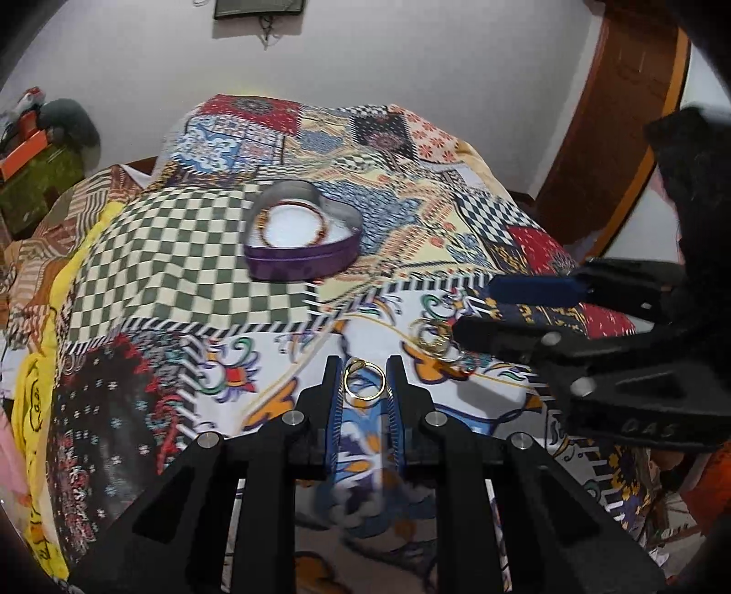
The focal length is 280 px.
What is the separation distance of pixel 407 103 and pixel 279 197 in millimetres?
1412

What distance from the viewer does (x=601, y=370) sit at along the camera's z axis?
6.7 cm

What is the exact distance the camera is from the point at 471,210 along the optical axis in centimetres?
31.0

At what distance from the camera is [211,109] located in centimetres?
44.1

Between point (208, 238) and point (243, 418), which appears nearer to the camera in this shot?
point (243, 418)

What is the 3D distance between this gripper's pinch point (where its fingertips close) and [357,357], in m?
0.02

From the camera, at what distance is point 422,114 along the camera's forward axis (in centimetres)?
131.6

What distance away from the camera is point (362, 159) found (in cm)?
38.7

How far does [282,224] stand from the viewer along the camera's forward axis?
0.22m

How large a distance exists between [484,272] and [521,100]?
189.0cm

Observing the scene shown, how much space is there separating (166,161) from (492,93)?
5.716 feet

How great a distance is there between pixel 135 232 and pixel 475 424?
298 millimetres

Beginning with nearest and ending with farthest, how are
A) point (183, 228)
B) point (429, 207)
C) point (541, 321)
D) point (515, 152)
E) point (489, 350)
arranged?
point (489, 350), point (541, 321), point (183, 228), point (429, 207), point (515, 152)

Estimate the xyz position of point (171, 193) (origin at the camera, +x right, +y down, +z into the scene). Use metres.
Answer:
(-0.209, -0.108, 0.234)

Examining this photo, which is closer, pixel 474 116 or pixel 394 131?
pixel 394 131

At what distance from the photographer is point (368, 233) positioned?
26.8 cm

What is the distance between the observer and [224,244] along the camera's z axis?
22.2 cm

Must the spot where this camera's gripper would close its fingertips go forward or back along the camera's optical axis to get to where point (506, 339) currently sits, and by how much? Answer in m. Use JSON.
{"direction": "back", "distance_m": 0.028}

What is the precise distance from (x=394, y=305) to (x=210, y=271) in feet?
0.49

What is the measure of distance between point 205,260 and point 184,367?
10.4cm

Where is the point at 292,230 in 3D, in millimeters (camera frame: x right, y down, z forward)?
(-60, -52, 220)

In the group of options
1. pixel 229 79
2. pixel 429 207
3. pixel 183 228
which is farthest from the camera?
pixel 229 79

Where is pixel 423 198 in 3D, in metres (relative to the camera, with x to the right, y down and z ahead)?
(0.063, -0.106, 0.293)

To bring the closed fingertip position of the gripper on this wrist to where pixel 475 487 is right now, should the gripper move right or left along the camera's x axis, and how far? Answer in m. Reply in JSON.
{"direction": "right", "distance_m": 0.025}

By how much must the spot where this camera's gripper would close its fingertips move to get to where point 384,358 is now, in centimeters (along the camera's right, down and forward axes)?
(1.0, -0.1, 1.6)

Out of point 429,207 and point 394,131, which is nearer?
point 429,207

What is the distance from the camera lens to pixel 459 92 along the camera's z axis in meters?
1.23
